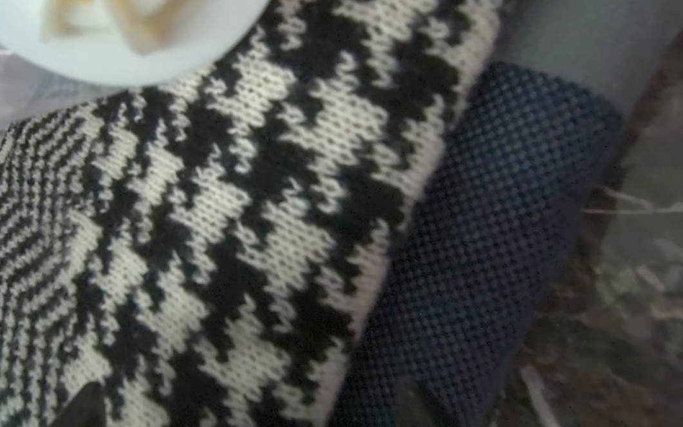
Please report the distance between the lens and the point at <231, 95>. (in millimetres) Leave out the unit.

97

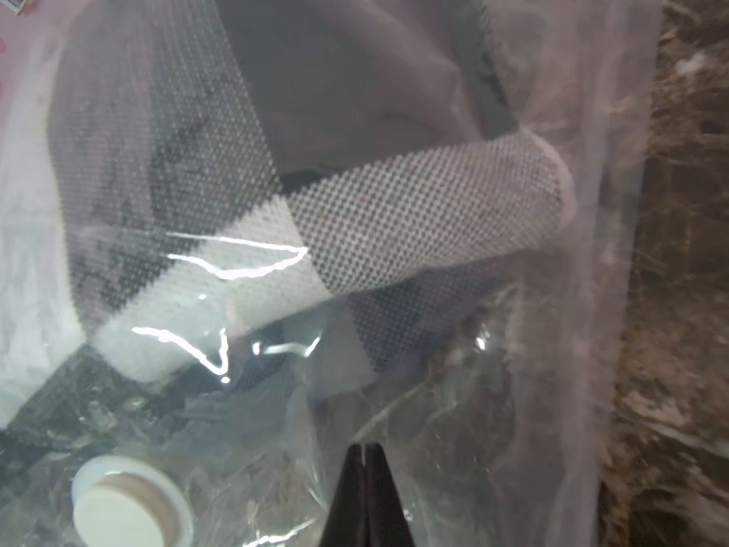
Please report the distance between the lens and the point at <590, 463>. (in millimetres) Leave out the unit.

106

